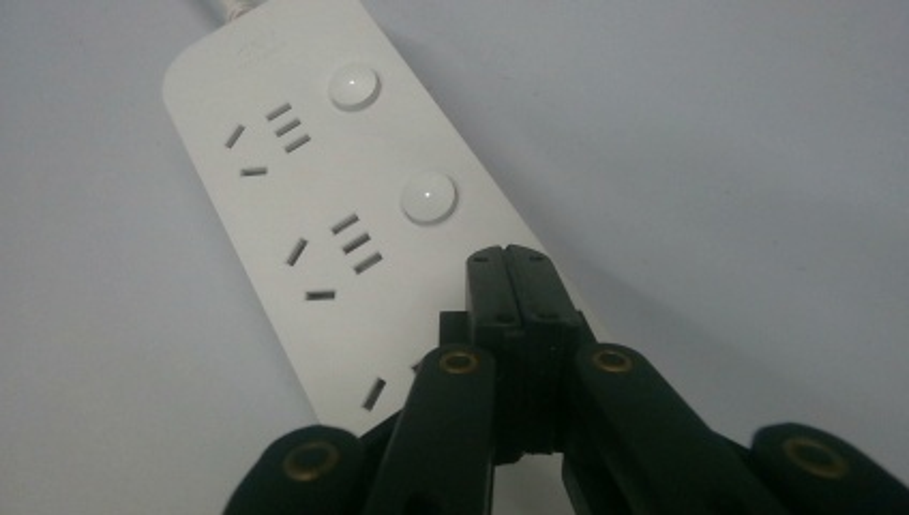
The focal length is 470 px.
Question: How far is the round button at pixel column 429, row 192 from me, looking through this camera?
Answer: 0.118 m

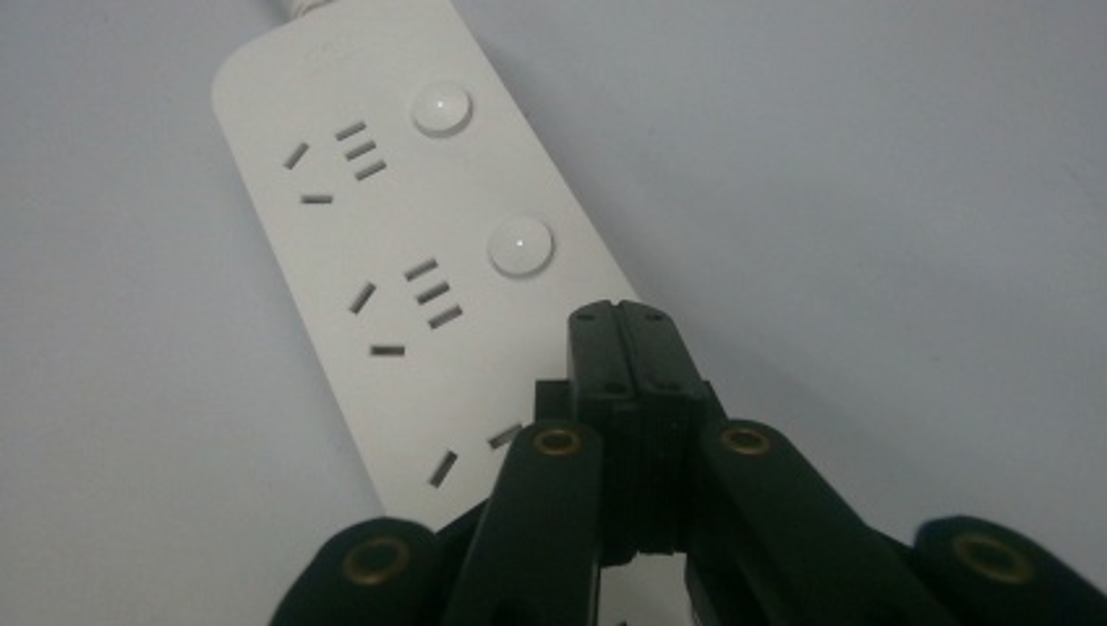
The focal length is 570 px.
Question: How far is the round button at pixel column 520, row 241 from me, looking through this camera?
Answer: 0.125 m

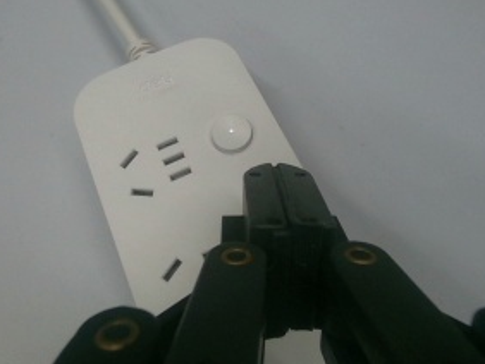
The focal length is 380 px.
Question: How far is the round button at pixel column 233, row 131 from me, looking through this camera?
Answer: 0.131 m

